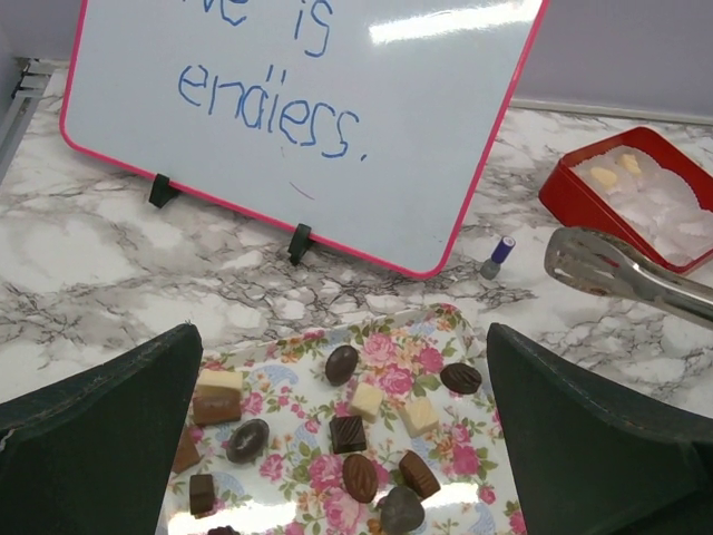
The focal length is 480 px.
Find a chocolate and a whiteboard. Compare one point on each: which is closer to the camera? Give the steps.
Chocolate: pixel (247, 440), depth ≈ 36.0 cm
Whiteboard: pixel (310, 108), depth ≈ 45.1 cm
Comparison: 36.0 < 45.1
Closer: chocolate
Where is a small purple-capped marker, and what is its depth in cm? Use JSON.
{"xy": [490, 268], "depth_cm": 50.5}
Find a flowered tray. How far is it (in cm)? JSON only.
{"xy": [283, 496], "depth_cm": 35.9}
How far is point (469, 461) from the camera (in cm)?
39.8
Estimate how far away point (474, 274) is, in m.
0.516
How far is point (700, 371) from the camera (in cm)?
49.3
